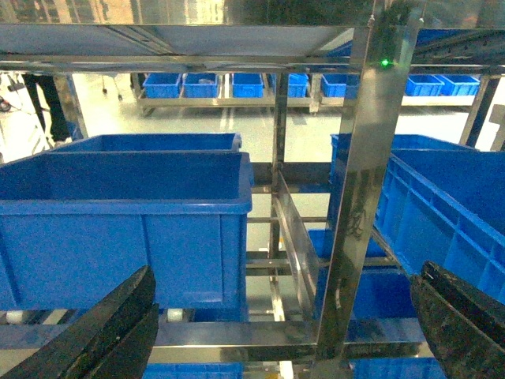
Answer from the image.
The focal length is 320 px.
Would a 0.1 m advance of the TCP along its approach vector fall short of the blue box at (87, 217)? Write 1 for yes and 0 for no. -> 1
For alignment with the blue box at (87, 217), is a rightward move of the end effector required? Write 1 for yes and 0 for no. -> 0
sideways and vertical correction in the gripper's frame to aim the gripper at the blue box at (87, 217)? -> 0.228 m left and 0.157 m down
